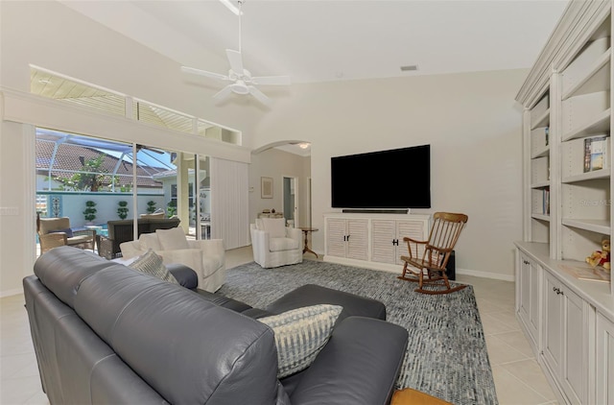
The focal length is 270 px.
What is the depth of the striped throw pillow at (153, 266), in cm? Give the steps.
Endpoints: (129, 263), (179, 284)
Actual size ≈ 34.1 cm
Apparent size = √((179 - 129)² + (284 - 263)²) = 54 px
Distance = focal length × actual size / apparent size = 270 × 34.1 / 54 = 170.5 cm
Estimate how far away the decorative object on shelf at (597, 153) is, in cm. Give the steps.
Endpoints: (596, 136), (596, 170)
Actual size ≈ 21.5 cm
Apparent size = 170 - 136 = 34 px
Distance = focal length × actual size / apparent size = 270 × 21.5 / 34 = 170.7 cm
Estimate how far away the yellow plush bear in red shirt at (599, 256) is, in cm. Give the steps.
Endpoints: (608, 239), (608, 270)
Actual size ≈ 20.1 cm
Apparent size = 270 - 239 = 31 px
Distance = focal length × actual size / apparent size = 270 × 20.1 / 31 = 175.1 cm
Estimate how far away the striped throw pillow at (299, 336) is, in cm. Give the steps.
Endpoints: (273, 334), (342, 309)
Actual size ≈ 23.8 cm
Apparent size = √((342 - 273)² + (334 - 309)²) = 73 px
Distance = focal length × actual size / apparent size = 270 × 23.8 / 73 = 88.0 cm
